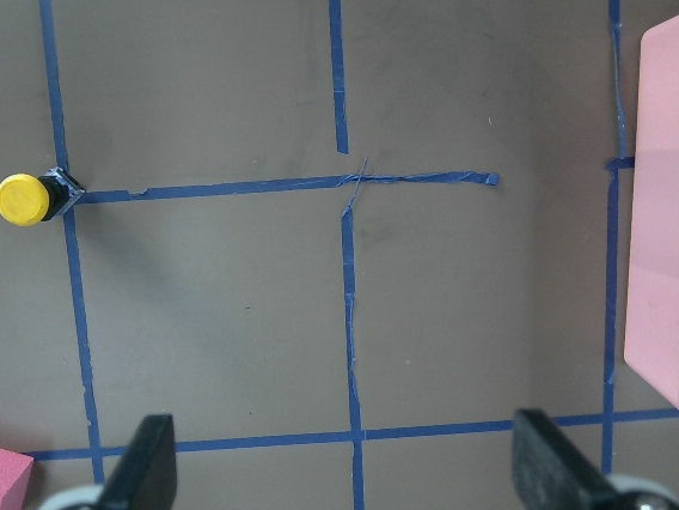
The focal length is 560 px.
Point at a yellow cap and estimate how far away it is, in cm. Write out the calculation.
Location: (22, 193)
Edge pixels: (3, 180), (41, 218)
Size in pixels = sqrt((41 - 3)^2 + (218 - 180)^2) = 54 px
True size ≈ 3.8 cm
Distance from the camera = focal length * true size / size in pixels = 560 * 3.8 / 54 = 39.4 cm
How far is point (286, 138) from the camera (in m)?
0.474
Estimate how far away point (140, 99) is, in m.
0.469
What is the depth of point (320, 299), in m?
0.494
